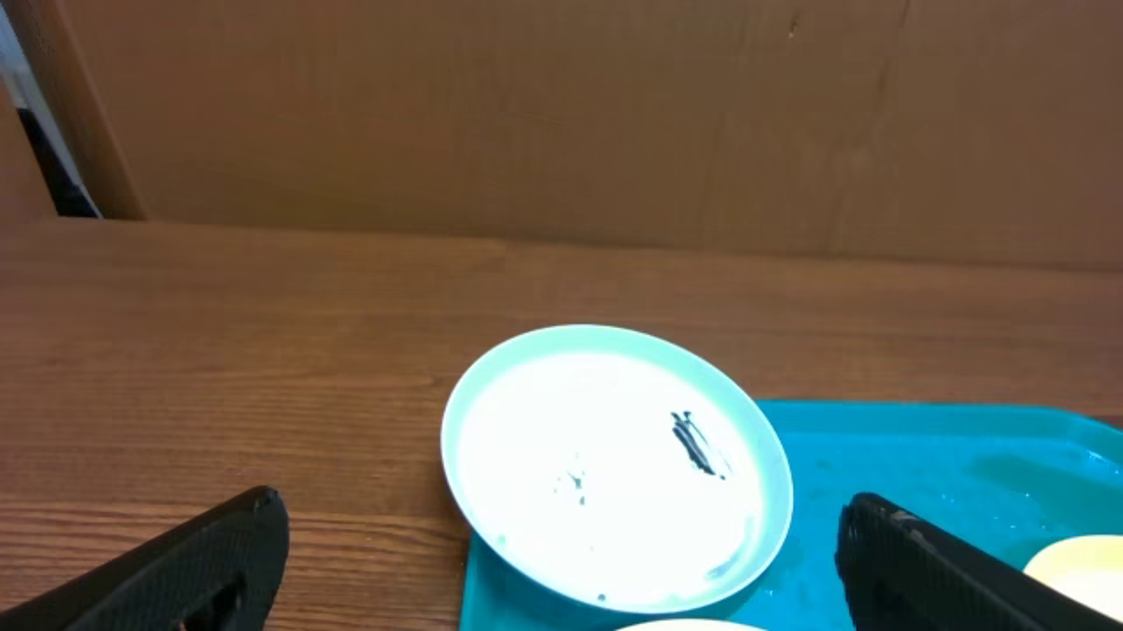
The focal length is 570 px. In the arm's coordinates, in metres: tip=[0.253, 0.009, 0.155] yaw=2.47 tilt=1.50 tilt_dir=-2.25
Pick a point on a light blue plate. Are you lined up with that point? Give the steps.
Light blue plate: pixel (579, 340)
Going straight down, the gripper lands: below the image
Gap right in the image ≈ 0.019 m
Gap up in the image ≈ 0.240 m
Image right, in the arm's axes = (cos(yaw), sin(yaw)) = (cos(2.47), sin(2.47)) = (-0.783, 0.622)
Image up, in the arm's axes = (-sin(yaw), cos(yaw)) = (-0.622, -0.783)
Move = gap right × image right + gap up × image up = 0.019 × (-0.783, 0.622) + 0.240 × (-0.622, -0.783) = (-0.164, -0.176) m
New position = tip + move = (0.253, 0.009) + (-0.164, -0.176) = (0.089, -0.167) m
Length of the move = √((-0.164)² + (-0.176)²) = 0.241 m
Lined up (within 0.02 m)? 0.241 ≥ 0.02, so no
